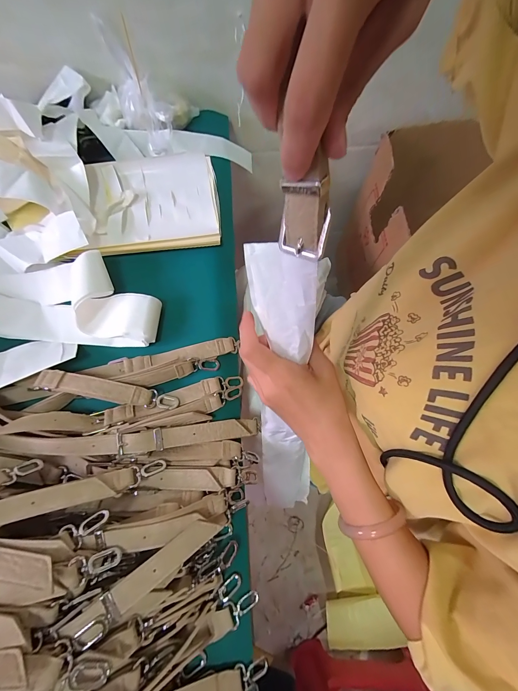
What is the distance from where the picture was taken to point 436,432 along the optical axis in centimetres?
18.7

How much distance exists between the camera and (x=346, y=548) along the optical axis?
0.954 metres

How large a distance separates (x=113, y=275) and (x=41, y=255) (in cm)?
11.1

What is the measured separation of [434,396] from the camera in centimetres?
18.5

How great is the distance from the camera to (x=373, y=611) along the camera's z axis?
0.885 meters

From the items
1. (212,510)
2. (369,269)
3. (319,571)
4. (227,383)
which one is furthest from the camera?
(319,571)

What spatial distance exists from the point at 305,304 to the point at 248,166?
1.659 ft

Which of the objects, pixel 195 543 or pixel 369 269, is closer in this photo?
pixel 195 543

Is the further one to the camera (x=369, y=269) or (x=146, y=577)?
(x=369, y=269)

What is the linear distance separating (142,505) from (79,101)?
696 millimetres

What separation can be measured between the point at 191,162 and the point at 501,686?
70.3 centimetres

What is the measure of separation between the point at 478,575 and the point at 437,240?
27.5 centimetres

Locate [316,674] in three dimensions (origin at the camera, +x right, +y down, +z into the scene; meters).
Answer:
(0.157, 0.893, 0.785)

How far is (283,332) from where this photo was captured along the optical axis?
0.240 meters

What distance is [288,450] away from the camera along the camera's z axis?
15.93 inches

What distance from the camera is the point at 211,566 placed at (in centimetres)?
32.1

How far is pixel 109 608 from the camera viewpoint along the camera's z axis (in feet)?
0.868

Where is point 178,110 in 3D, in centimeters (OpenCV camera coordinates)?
(-14.8, -43.4, 53.7)

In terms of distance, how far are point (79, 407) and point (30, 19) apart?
622 millimetres

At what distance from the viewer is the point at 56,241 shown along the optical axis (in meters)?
0.456

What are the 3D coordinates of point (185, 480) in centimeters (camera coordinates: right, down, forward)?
(-8.8, 16.3, 34.9)

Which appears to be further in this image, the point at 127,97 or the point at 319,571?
the point at 319,571

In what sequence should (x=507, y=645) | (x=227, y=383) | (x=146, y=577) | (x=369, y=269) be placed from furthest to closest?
(x=369, y=269), (x=227, y=383), (x=146, y=577), (x=507, y=645)
